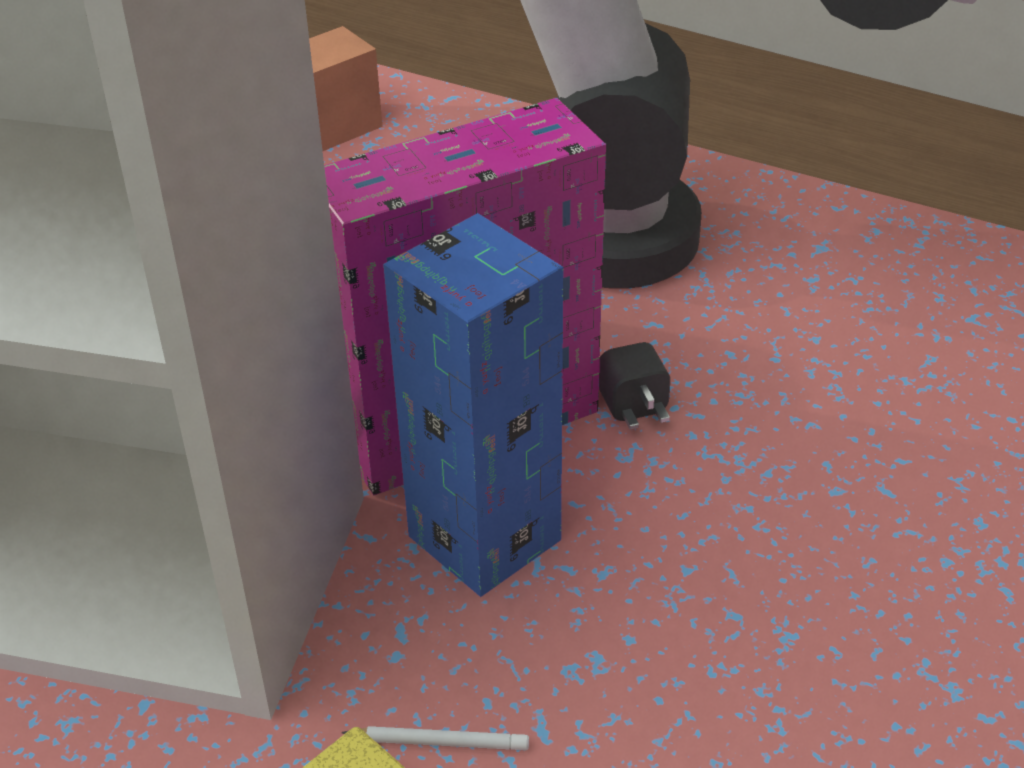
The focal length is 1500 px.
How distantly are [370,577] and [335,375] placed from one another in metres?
0.134

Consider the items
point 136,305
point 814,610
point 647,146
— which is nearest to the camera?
point 136,305

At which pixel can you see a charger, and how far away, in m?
[634,383], 0.997 m

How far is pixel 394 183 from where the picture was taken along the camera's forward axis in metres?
0.854

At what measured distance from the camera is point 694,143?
2941 mm

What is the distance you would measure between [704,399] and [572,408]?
95 mm

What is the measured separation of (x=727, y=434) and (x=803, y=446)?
51mm

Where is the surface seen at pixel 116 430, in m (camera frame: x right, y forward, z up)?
(-0.259, 0.979, -0.030)

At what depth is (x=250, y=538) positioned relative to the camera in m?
0.766

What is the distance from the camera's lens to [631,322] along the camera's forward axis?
1098 mm

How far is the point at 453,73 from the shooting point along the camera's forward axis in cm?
315.7

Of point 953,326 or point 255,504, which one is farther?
point 953,326

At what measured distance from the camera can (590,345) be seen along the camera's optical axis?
98.1 cm

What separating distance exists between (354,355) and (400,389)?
0.183 ft

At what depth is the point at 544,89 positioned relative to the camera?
310.2cm

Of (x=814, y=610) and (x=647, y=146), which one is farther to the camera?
(x=647, y=146)

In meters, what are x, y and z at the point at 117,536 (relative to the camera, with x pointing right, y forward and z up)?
(-0.244, 0.927, -0.094)

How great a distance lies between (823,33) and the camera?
311.3 cm
